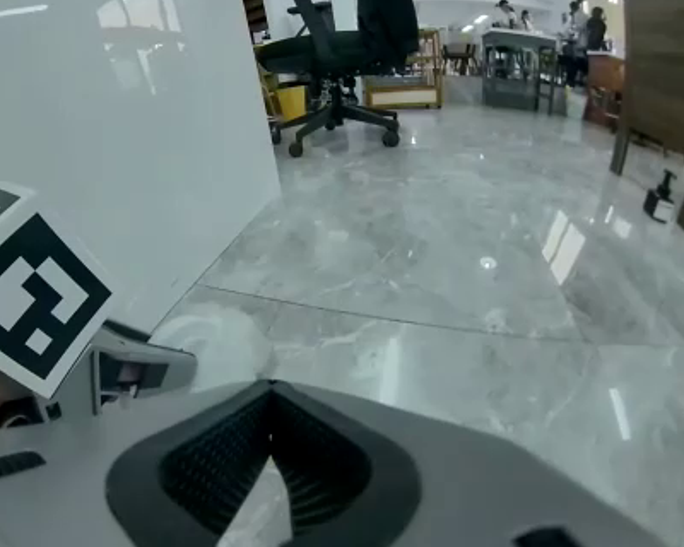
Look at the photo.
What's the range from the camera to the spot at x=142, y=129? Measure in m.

approximately 0.243 m

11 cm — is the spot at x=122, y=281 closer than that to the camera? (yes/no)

no

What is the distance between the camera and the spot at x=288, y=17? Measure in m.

approximately 2.368 m

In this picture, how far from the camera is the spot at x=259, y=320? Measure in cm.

approximately 32.4 cm

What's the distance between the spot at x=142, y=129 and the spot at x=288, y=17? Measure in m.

approximately 3.698 m

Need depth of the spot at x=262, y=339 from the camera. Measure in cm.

approximately 30.1 cm

